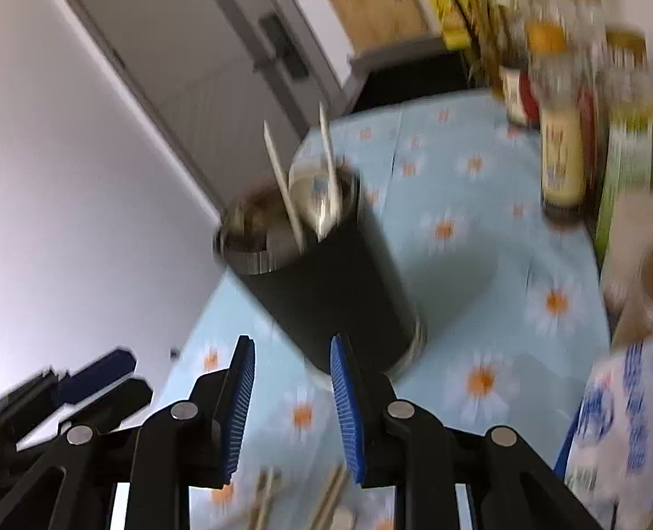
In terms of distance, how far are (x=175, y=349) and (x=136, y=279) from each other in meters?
0.414

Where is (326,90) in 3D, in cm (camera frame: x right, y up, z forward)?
(1.3, 64.0, 116.3)

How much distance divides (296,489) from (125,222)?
1.482 metres

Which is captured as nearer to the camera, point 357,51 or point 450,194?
point 450,194

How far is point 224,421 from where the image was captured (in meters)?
0.078

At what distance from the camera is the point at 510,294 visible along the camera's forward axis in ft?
0.932

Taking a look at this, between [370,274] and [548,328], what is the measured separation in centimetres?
17.0

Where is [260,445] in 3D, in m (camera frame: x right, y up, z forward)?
(-0.057, -0.164, 0.281)

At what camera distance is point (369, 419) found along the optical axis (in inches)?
3.18

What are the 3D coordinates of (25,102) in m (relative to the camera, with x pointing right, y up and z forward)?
(-1.205, 0.672, 0.887)

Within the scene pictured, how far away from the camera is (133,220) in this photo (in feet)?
4.625

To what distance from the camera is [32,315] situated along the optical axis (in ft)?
3.135

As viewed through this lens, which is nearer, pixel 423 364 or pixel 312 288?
pixel 312 288

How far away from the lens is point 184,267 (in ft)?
5.484

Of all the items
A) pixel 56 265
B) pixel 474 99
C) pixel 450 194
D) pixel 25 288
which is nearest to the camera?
pixel 450 194

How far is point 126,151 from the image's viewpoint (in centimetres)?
136.4

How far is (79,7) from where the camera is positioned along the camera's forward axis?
3.091ft

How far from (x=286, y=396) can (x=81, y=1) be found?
179.2cm

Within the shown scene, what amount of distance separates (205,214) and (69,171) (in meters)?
0.806

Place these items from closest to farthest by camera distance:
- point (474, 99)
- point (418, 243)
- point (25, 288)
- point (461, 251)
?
1. point (461, 251)
2. point (418, 243)
3. point (474, 99)
4. point (25, 288)

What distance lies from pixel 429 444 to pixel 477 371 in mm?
214

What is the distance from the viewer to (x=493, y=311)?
0.282 metres
